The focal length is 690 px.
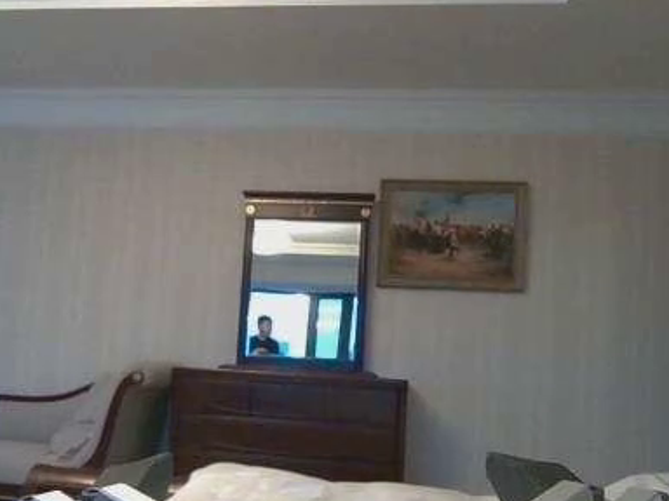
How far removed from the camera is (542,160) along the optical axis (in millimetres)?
3843

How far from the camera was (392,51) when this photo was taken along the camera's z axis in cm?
345.5

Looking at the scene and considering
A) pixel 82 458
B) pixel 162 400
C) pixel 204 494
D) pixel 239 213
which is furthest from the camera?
pixel 239 213

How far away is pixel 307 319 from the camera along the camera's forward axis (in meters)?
3.744

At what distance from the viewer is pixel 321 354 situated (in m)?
3.708

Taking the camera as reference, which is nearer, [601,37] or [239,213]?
[601,37]

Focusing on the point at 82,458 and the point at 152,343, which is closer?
the point at 82,458

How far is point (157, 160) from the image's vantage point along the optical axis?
3983 millimetres

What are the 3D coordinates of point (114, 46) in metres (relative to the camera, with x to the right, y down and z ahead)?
(-1.108, -1.023, 3.466)

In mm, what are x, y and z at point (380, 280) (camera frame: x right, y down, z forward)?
(246, 171, 3775)

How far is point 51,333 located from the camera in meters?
3.840

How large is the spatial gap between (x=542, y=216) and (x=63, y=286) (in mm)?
2715

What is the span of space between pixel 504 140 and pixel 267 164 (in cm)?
131.4

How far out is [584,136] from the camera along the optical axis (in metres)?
3.853

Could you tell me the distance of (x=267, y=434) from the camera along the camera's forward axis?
319.8 cm

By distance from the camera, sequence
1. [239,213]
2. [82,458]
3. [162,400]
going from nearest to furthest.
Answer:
[82,458] < [162,400] < [239,213]

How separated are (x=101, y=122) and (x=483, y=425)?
2769 mm

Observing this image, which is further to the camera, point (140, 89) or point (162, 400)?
point (140, 89)

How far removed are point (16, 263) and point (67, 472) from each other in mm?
2364

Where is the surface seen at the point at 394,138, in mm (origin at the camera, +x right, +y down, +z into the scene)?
(327, -619, 3917)

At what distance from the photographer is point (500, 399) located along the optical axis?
362.6cm

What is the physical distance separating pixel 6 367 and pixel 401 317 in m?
2.284

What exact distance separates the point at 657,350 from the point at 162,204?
9.176ft
